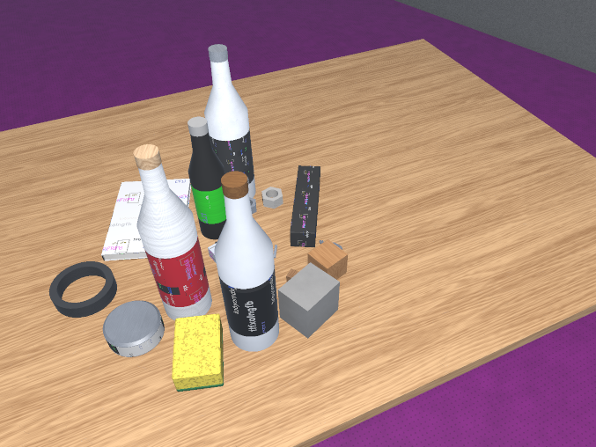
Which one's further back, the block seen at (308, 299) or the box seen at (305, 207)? the box
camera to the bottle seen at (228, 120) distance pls 87.5 centimeters
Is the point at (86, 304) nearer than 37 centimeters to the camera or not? no
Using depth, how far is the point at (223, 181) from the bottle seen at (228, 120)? 32.5 centimeters
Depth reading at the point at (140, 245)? 90.6 centimeters
